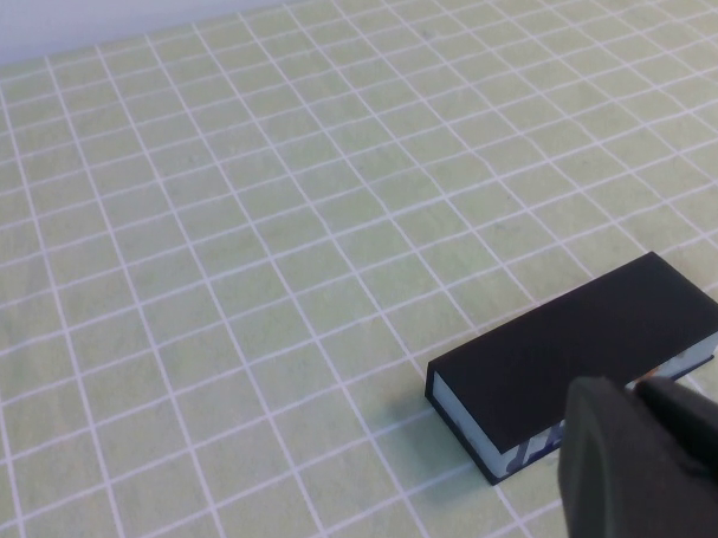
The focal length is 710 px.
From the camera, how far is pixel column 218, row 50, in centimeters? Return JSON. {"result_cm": 70.6}
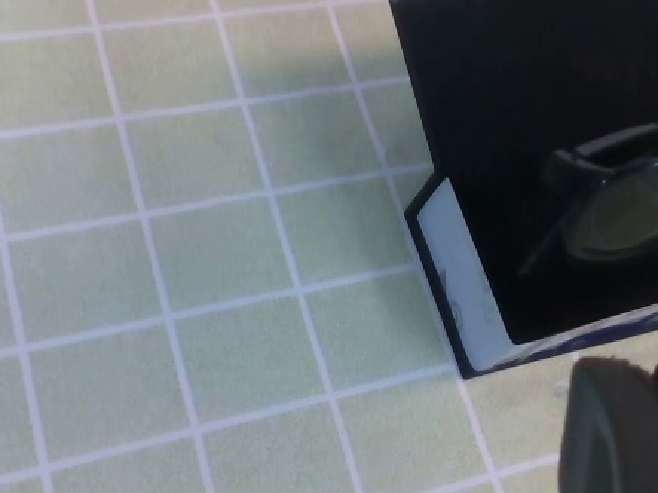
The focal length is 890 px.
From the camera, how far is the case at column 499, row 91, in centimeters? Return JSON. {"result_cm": 32.4}
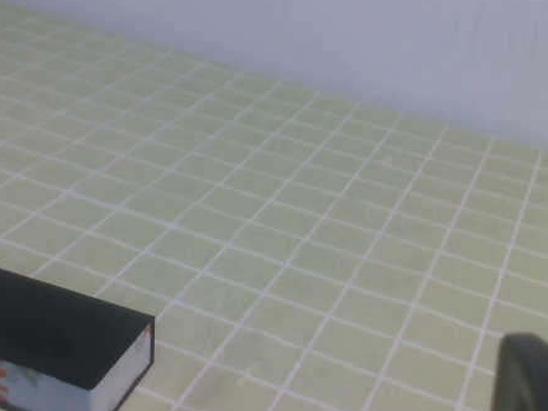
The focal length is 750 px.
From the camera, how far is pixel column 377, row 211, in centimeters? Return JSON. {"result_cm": 63.5}
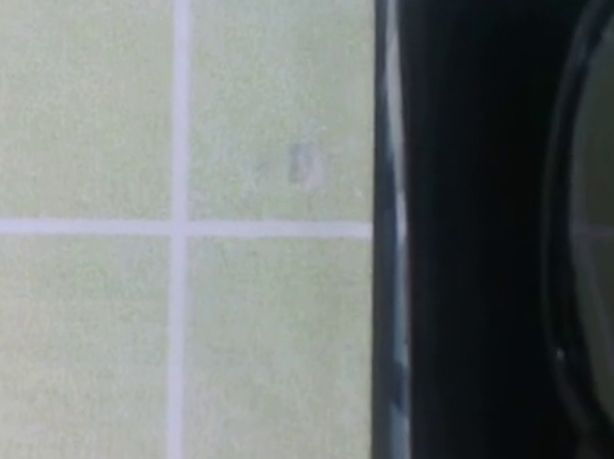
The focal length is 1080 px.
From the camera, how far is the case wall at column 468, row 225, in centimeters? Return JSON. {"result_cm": 17.8}
